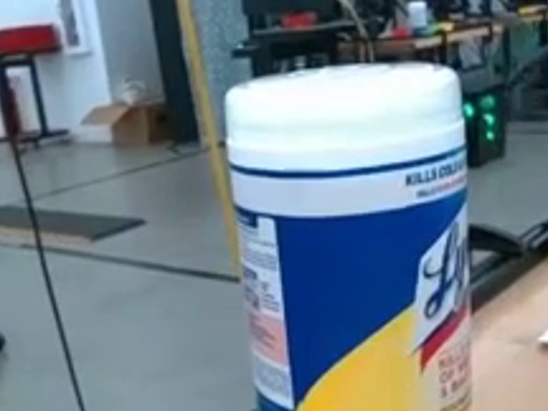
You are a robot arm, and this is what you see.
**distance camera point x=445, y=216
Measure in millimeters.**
around 329 mm

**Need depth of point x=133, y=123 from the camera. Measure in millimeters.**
around 5445 mm

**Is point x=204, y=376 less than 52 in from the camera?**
no

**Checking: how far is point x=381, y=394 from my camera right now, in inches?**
around 13.4 in

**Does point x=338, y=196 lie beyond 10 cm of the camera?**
yes

